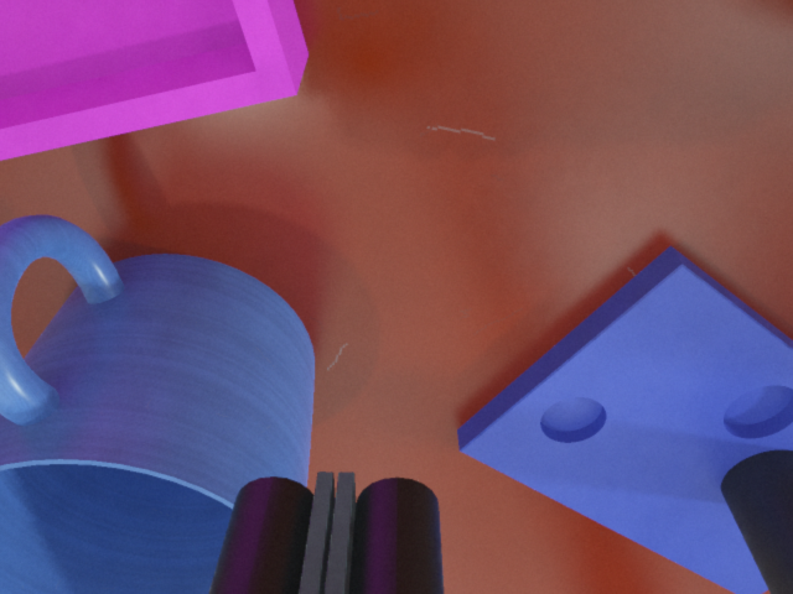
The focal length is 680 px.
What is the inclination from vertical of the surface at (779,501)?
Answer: 0 deg
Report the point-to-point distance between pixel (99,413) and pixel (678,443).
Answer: 18.5 cm
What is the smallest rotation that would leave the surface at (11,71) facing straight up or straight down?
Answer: 0 deg
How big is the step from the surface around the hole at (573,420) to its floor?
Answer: 0.5 cm
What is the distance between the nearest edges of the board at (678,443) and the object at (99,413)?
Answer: 5.4 cm
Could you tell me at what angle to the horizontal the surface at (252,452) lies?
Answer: 90 deg
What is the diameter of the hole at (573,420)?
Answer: 2.2 cm
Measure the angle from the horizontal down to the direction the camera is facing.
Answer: 54 deg
